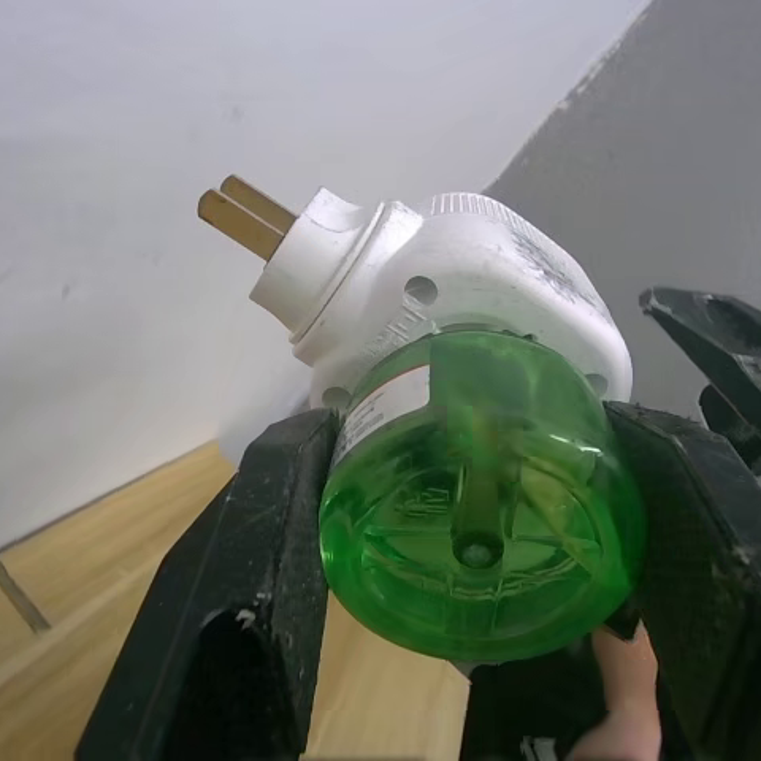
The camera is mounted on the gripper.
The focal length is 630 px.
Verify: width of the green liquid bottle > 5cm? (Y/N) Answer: N.
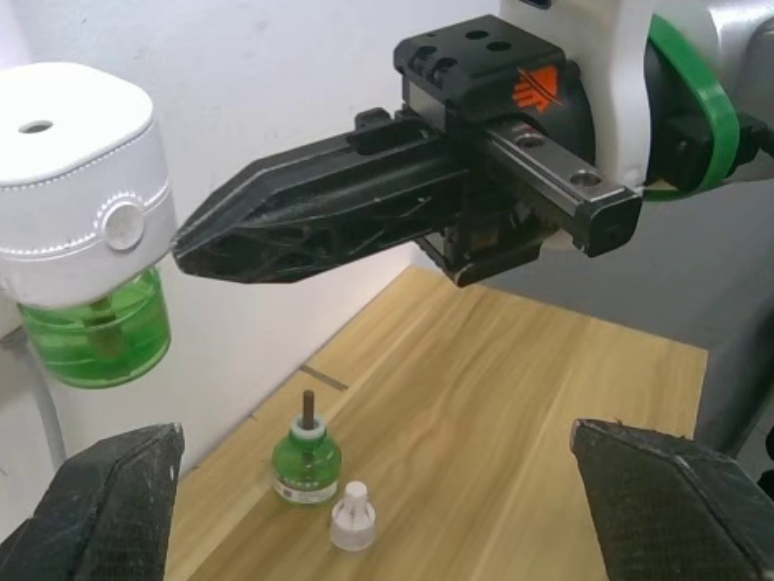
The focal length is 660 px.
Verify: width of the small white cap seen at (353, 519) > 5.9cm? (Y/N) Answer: N.
